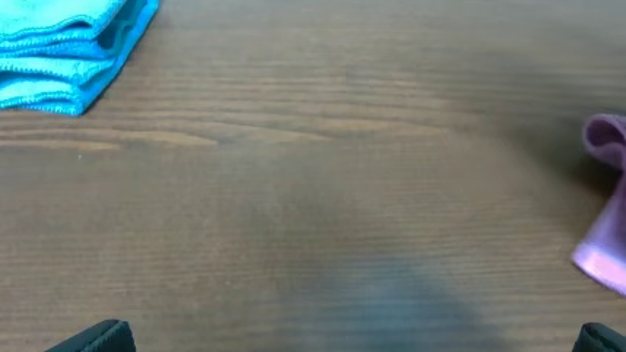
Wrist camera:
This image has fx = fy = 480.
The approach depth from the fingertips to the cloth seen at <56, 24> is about 10 in.
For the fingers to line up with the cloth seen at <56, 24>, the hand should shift 8 in to the left.
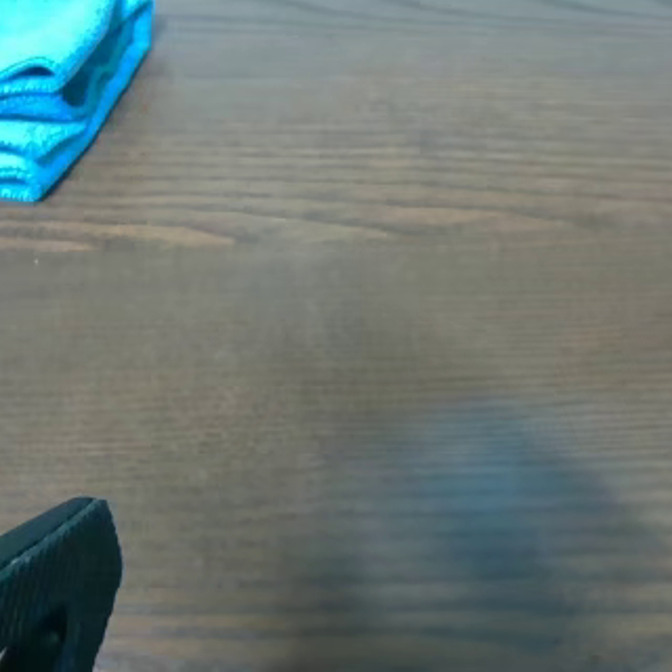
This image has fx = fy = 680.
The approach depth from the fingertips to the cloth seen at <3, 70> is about 10 in.
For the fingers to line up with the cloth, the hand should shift 8 in to the left.
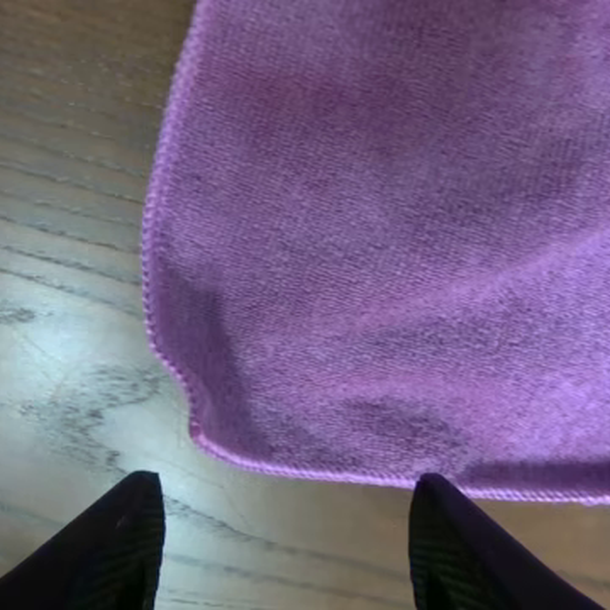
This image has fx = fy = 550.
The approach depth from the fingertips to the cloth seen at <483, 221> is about 4 in.
